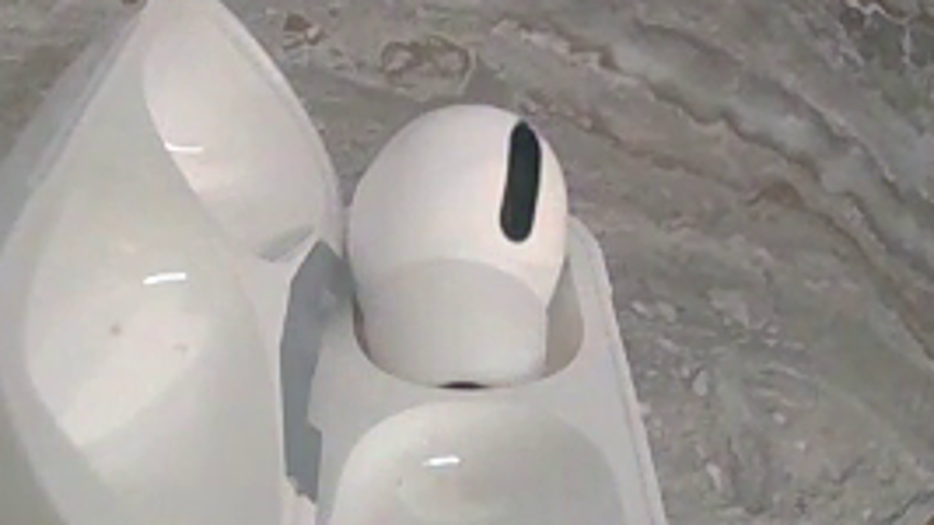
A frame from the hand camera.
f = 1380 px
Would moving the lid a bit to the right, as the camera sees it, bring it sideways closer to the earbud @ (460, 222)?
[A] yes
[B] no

A

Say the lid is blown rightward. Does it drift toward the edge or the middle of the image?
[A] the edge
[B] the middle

B

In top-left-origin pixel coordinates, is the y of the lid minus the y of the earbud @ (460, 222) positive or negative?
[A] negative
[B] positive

B

